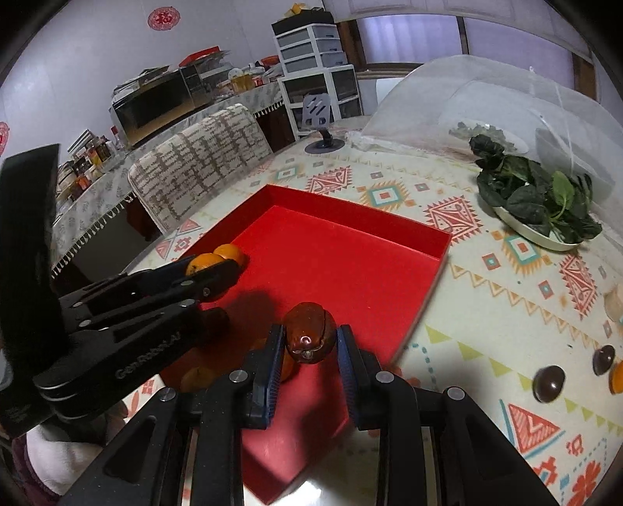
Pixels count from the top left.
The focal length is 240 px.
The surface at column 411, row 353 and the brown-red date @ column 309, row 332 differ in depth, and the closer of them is the brown-red date @ column 309, row 332.
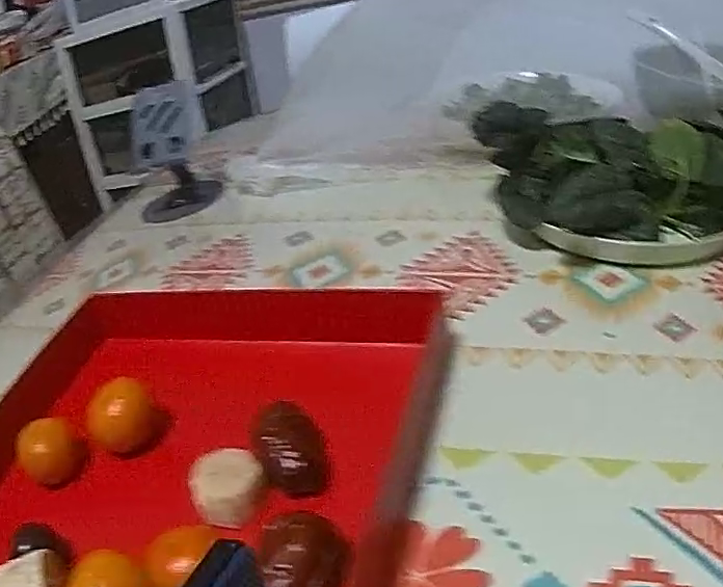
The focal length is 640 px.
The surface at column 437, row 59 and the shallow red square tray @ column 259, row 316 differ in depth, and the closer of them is the shallow red square tray @ column 259, row 316.
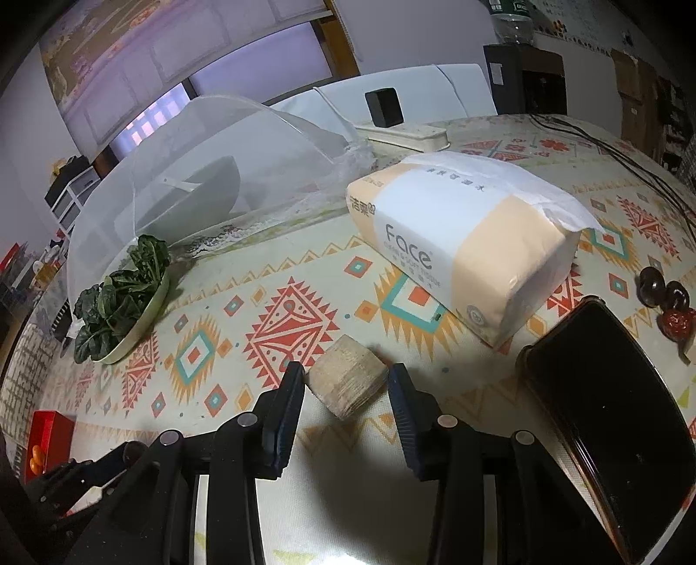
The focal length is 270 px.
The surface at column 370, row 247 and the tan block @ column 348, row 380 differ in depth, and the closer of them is the tan block @ column 348, row 380.
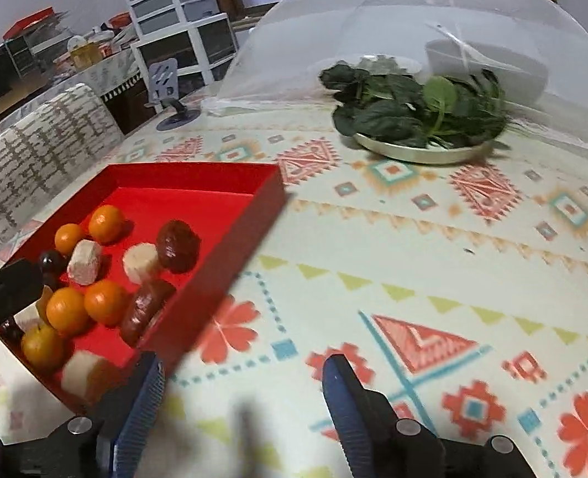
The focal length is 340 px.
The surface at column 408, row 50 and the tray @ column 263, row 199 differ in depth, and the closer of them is the tray @ column 263, row 199.
